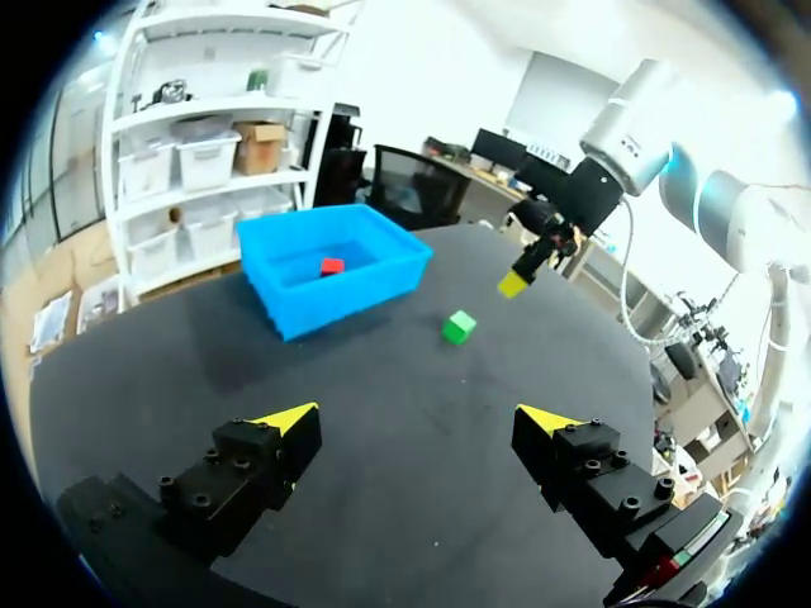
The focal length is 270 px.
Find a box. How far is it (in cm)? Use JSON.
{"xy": [298, 305], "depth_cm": 24.7}
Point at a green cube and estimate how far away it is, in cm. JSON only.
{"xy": [459, 327], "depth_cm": 33.8}
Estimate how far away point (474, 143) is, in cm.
257.2
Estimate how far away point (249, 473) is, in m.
0.053
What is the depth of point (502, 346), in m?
0.381
